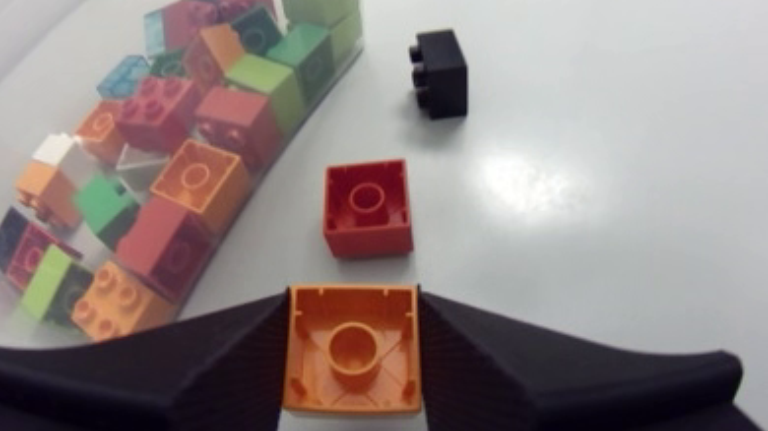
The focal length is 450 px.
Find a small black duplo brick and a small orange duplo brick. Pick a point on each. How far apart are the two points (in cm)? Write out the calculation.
Small black duplo brick: pixel (442, 71), depth: about 18.9 cm
Small orange duplo brick: pixel (353, 349), depth: about 9.9 cm
Offset across the image: about 9.7 cm
Depth offset = 18.9 - 9.9 = 9.0 cm
Straight-line distance = sqrt(offset across the image^2 + depth offset^2) = sqrt(9.7^2 + 9.0^2) = 13.2 cm
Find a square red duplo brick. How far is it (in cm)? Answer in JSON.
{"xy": [369, 207], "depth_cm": 17.4}
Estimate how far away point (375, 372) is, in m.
0.097
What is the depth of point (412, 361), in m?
0.096
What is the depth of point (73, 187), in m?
0.109
